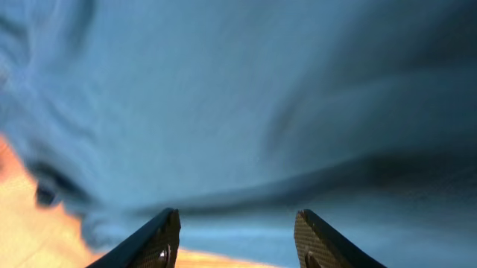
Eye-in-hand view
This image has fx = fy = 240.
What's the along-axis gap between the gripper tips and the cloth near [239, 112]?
Estimated 75 millimetres.
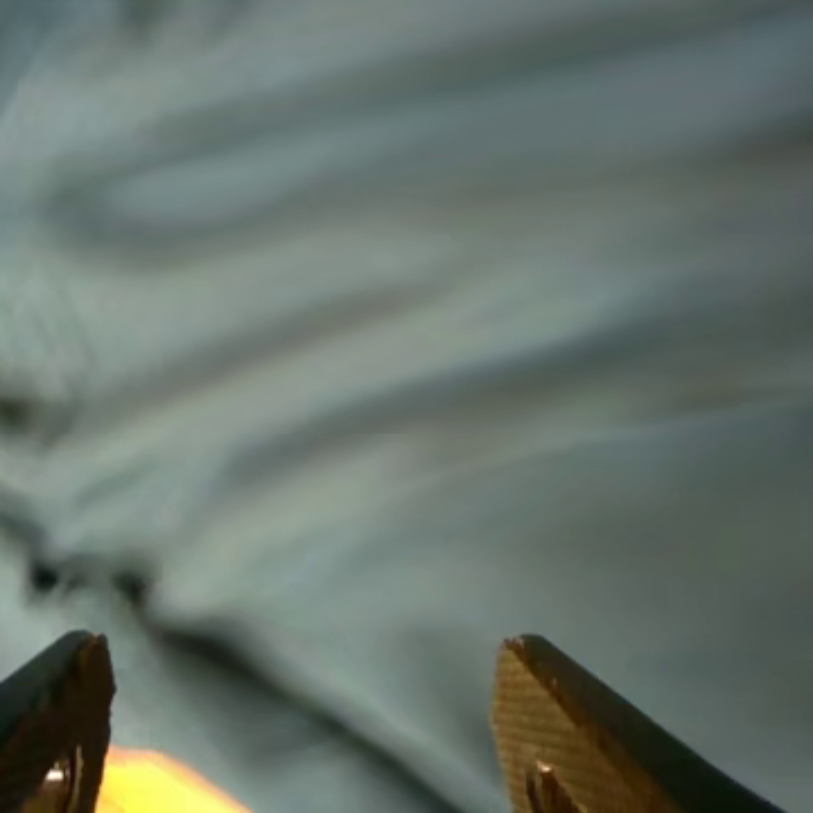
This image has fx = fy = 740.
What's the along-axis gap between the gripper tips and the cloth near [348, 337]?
Estimated 84 millimetres.
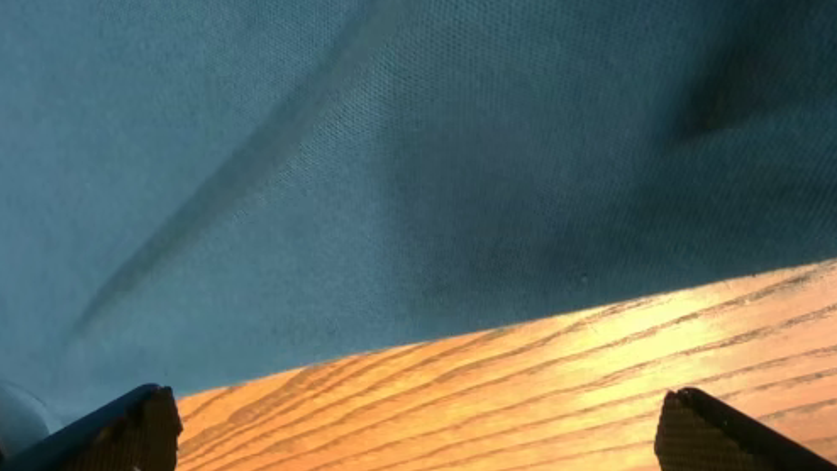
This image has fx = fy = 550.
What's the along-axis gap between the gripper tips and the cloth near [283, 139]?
Estimated 85 millimetres.
